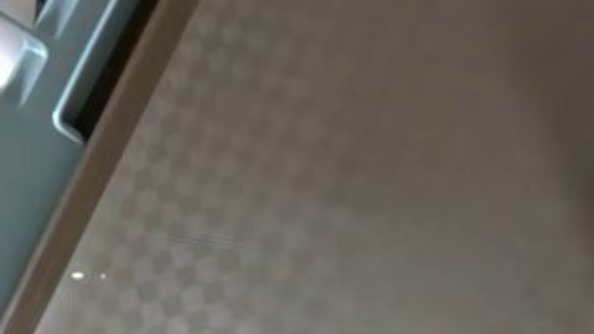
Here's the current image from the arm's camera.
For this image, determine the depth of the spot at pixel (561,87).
282 millimetres
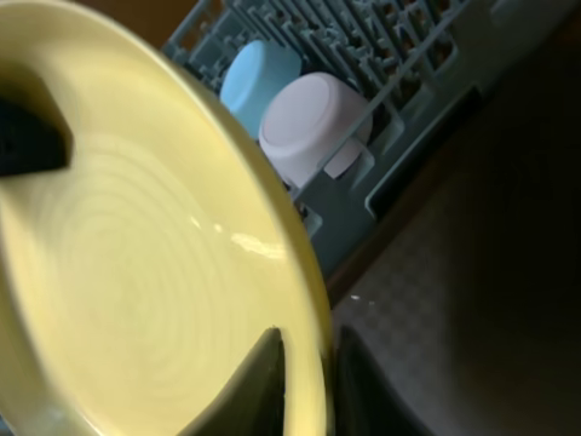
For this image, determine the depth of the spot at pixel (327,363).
80 millimetres
